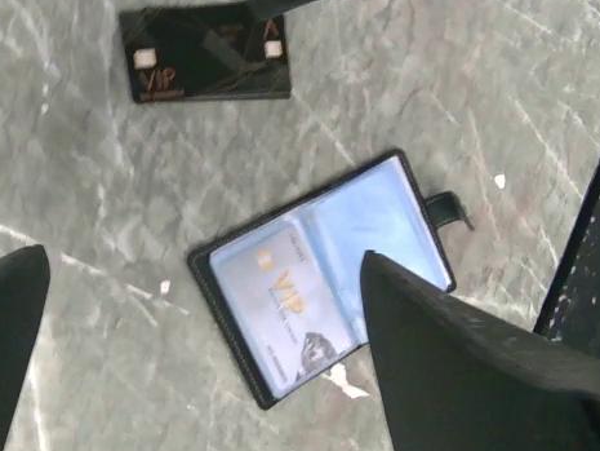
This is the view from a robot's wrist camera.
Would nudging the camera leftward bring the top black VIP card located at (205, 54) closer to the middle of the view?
Yes.
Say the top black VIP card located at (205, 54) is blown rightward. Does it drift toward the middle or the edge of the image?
The middle.
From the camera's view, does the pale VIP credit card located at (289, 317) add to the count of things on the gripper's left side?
No.
